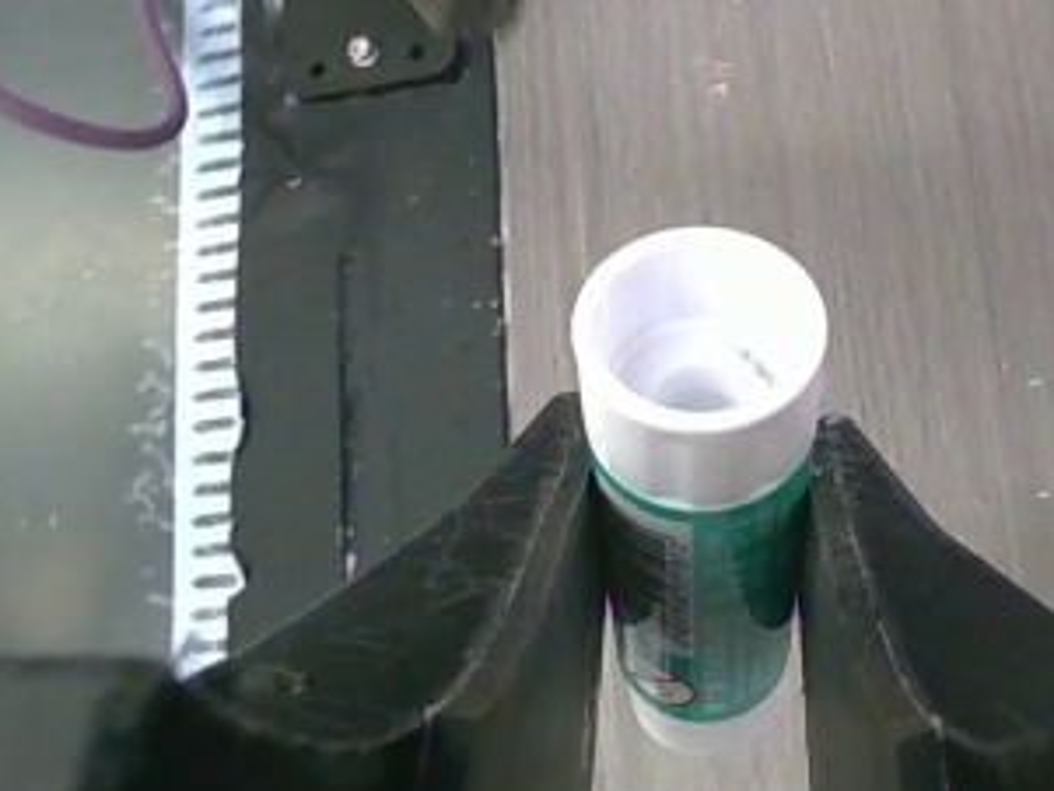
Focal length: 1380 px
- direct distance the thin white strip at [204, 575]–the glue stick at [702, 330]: 42 cm
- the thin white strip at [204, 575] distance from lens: 48 cm
